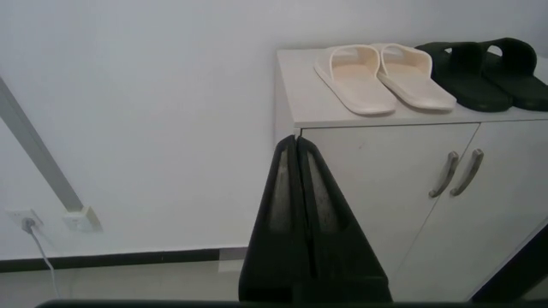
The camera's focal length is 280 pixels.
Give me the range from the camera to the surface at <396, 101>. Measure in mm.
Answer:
About 356 mm from the camera.
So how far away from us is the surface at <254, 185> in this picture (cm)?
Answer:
Roughly 73.8 cm from the viewpoint.
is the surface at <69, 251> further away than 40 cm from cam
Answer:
yep
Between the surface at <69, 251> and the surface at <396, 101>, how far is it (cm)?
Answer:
Somewhere around 98.2 cm.
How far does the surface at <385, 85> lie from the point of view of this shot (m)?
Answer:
Its depth is about 0.386 m.
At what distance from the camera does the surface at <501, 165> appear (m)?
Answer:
0.407 m or so.
